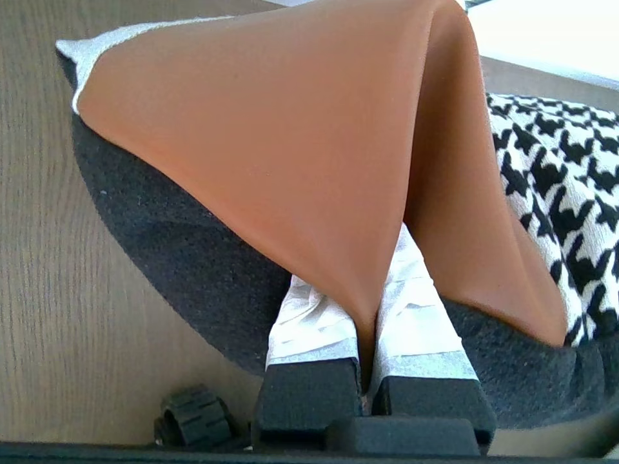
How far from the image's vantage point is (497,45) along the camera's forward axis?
75.6 centimetres

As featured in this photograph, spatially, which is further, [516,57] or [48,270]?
[516,57]

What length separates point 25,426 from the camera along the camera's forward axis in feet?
1.567

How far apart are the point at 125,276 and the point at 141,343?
9.2cm

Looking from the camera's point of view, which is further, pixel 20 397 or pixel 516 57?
pixel 516 57

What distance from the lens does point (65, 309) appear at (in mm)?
477

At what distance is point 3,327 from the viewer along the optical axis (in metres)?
0.449

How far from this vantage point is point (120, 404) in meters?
0.531

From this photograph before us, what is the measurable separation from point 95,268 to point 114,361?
0.407 feet

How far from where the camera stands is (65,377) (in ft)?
1.610

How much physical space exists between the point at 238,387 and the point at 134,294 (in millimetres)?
224

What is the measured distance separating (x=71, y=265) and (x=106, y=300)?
0.058 meters

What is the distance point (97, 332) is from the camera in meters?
0.501

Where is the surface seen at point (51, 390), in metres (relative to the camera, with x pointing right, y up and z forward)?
(-0.302, -0.186, 0.485)

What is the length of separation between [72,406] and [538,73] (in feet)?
3.391

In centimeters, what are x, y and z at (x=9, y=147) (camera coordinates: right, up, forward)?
(-30.2, 8.5, 42.1)

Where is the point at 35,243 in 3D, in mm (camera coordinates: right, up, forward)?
(-295, -12, 449)

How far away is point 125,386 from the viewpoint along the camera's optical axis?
53.2 centimetres

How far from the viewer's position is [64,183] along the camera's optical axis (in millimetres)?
453

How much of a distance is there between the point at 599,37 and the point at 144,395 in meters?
0.940
